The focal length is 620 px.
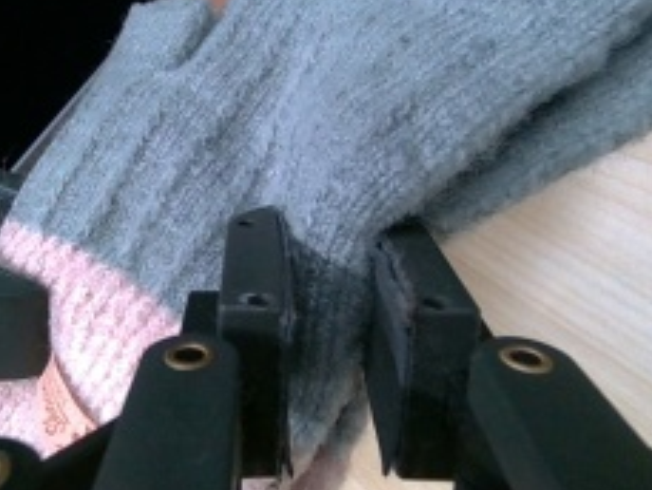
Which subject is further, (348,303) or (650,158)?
(650,158)

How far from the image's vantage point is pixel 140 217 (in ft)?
0.374

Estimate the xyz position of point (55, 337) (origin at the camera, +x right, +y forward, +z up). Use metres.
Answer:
(-0.050, 0.111, -0.017)

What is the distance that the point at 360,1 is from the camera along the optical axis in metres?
0.117

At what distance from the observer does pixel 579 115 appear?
9.0cm

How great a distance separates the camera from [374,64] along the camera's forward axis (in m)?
0.102

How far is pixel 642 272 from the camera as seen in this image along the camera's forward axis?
0.838 feet

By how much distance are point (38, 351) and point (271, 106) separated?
0.209ft

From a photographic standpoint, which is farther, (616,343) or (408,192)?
(616,343)

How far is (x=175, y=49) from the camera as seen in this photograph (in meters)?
0.139

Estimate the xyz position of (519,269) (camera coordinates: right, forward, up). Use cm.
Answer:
(8.2, 27.7, -1.0)

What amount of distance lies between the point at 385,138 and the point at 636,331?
19.2cm

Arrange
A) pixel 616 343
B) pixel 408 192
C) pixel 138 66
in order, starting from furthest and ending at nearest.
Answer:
pixel 616 343
pixel 138 66
pixel 408 192

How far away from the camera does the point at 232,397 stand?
61mm

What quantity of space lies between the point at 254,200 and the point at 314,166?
16 millimetres

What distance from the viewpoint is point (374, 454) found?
0.877 ft

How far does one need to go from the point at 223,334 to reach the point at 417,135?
0.042m

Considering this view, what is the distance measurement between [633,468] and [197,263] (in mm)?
72

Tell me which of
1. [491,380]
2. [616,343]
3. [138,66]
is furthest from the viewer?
[616,343]

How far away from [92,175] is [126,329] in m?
0.035

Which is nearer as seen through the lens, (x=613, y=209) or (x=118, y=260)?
(x=118, y=260)

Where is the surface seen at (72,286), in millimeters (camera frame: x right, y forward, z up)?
(-48, 113, -8)

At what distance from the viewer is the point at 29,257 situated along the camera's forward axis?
0.388 ft
